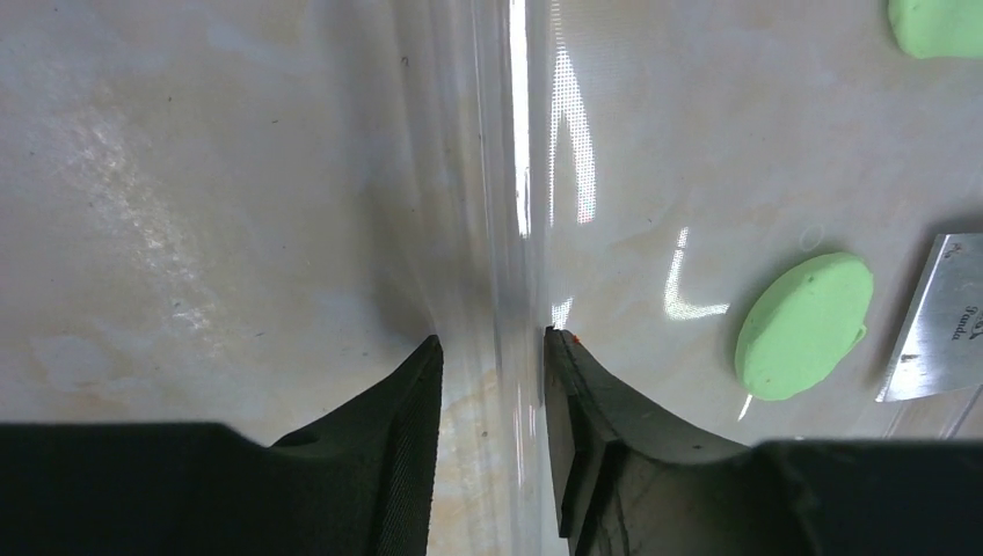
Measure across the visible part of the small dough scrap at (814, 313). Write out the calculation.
Real span: about 6.3 cm
Edges: (746, 387), (863, 262)
Span in the image = sqrt((863 - 746)^2 + (387 - 262)^2) = 171 px
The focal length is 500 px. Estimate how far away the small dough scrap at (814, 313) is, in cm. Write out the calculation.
Distance = focal length * real span / span in the image = 500 * 6.3 / 171 = 18.4 cm
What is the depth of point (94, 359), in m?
0.123
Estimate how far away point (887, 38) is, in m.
0.147
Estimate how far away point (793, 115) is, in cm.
15.0
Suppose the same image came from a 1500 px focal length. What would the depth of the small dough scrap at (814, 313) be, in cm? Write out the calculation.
Distance = focal length * real span / span in the image = 1500 * 6.3 / 171 = 55.3 cm
